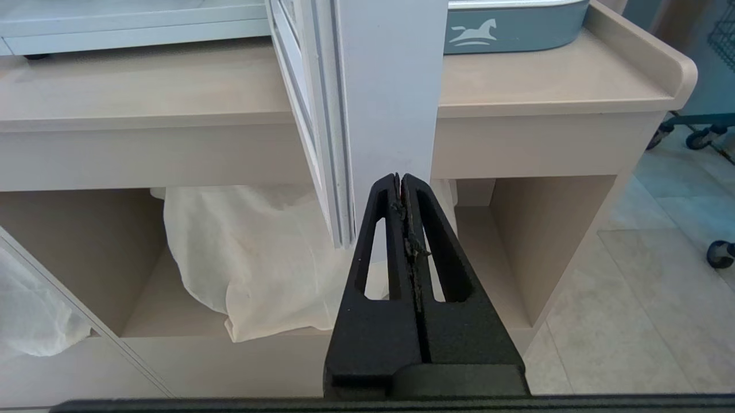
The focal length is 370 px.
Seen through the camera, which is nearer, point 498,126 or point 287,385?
point 498,126

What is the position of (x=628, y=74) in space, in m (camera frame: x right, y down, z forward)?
(0.286, -0.143, 0.401)

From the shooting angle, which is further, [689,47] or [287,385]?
[689,47]

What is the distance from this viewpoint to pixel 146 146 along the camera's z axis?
15.85 inches

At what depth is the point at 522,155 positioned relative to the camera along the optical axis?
41.9 cm

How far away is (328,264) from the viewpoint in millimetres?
666

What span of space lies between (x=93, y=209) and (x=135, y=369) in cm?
39.4

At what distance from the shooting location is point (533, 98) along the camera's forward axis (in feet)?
1.23

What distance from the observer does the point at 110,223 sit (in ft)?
2.34

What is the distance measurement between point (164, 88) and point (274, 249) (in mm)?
331

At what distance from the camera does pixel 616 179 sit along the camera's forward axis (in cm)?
45.1

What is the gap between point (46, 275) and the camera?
582 mm

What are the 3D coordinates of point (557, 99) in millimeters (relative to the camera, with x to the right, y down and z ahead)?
(192, -106, 370)

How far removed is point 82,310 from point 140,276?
0.478ft

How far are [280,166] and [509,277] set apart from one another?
0.59 m

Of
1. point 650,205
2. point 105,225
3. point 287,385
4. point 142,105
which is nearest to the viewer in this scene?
point 142,105

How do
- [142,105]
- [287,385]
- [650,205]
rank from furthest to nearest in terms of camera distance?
1. [650,205]
2. [287,385]
3. [142,105]

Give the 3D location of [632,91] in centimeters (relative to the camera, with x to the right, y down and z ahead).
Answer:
(27.3, -11.6, 37.6)

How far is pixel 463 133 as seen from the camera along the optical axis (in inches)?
15.49

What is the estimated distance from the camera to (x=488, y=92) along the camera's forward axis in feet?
1.26

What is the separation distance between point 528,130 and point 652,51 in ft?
0.50

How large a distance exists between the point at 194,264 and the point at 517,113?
1.955 feet

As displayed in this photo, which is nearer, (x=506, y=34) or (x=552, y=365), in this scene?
(x=506, y=34)
